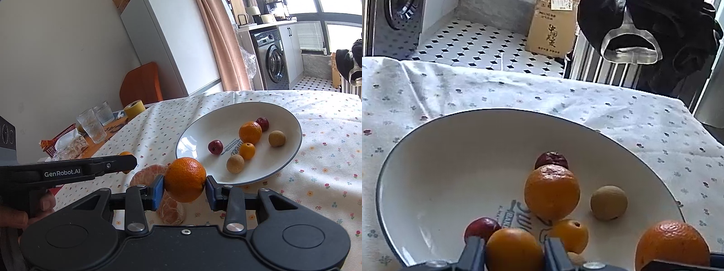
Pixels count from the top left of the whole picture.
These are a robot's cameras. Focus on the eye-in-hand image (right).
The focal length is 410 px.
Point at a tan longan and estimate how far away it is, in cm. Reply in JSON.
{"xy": [609, 202], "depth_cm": 29.4}
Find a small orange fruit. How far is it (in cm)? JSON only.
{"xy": [514, 261], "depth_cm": 13.1}
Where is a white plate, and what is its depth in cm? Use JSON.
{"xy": [433, 179], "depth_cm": 28.3}
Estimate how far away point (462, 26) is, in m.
2.671
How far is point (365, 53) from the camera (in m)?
1.586
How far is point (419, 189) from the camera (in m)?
0.268
